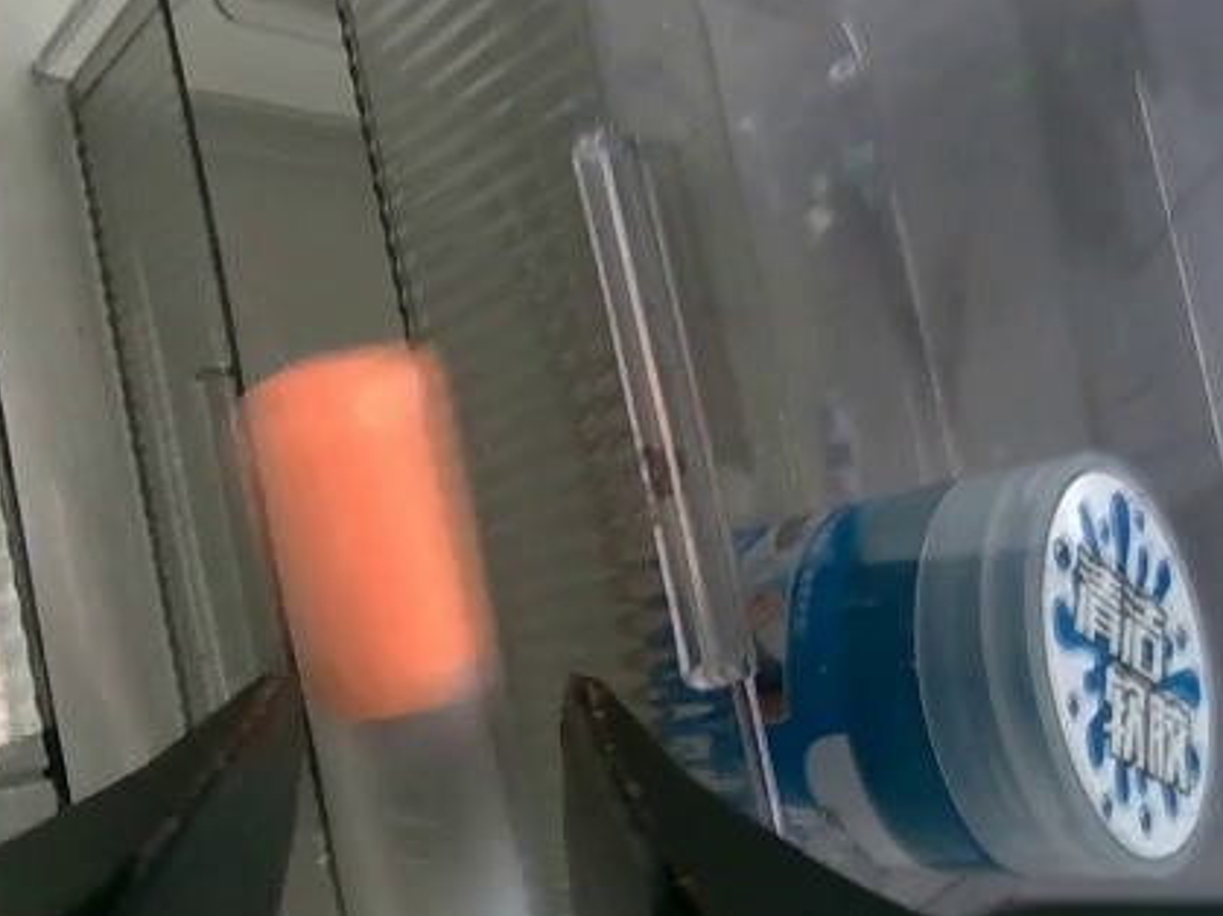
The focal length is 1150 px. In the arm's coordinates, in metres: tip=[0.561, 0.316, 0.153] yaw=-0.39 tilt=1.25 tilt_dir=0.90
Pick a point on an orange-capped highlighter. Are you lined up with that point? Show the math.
Orange-capped highlighter: pixel (366, 532)
Spot straight below the gripper: (57, 772)
Error right in the picture ≈ -0.014 m (as if seen from straight overhead; perspective puts the point's pixel right of the landing spot)
Error up in the picture ≈ 0.020 m
Picture right, in the arm's axes = (cos(yaw), sin(yaw)) = (cos(-0.39), sin(-0.39)) = (0.925, -0.380)
Picture up, in the arm's axes = (-sin(yaw), cos(yaw)) = (0.380, 0.925)
Move = error right * picture right + error up * picture up = -0.014 * (0.925, -0.380) + 0.020 * (0.380, 0.925) = (-0.005, 0.024) m
New position = tip + move = (0.561, 0.316) + (-0.005, 0.024) = (0.556, 0.340) m
Length of the move = sqrt((-0.005)^2 + 0.024^2) = 0.025 m
Lined up (within 0.02 m)? 0.025 >= 0.02, so no
